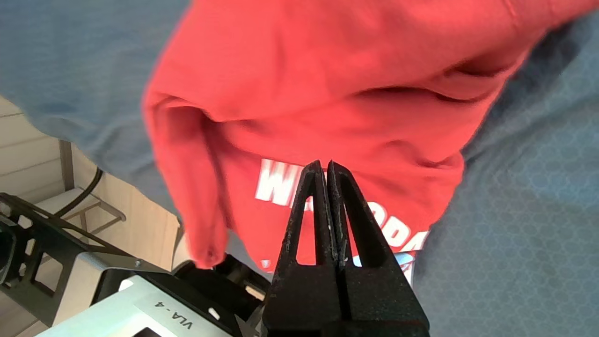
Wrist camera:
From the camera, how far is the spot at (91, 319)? I'd say 34cm.
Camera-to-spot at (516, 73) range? The depth is 14cm.
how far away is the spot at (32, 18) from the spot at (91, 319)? 31cm
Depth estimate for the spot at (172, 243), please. That's 132cm.
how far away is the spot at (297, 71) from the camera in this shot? Its depth is about 12cm.
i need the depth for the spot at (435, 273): Roughly 18cm.
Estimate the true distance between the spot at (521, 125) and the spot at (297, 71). About 11cm, straight-line.
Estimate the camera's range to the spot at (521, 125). It's about 14cm away.
